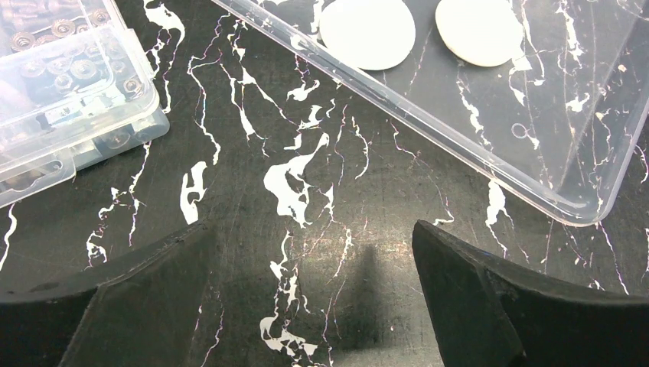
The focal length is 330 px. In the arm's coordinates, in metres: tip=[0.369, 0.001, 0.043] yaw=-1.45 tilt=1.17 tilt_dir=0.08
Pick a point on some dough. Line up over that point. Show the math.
Dough: at (366, 26)
Spot straight below the gripper: (307, 236)
Gap right in the picture ≈ 0.037 m
Gap up in the picture ≈ 0.140 m
Picture right, in the arm's axes = (cos(yaw), sin(yaw)) = (cos(-1.45), sin(-1.45)) = (0.121, -0.993)
Picture up, in the arm's axes = (-sin(yaw), cos(yaw)) = (0.993, 0.121)
Move = gap right * picture right + gap up * picture up = 0.037 * (0.121, -0.993) + 0.140 * (0.993, 0.121) = (0.143, -0.020) m
Target = tip + move = (0.369, 0.001) + (0.143, -0.020) = (0.512, -0.019) m
Length of the move = sqrt(0.143^2 + (-0.020)^2) = 0.144 m
Lined up before the move (within 0.02 m)? 0.144 >= 0.02, so no
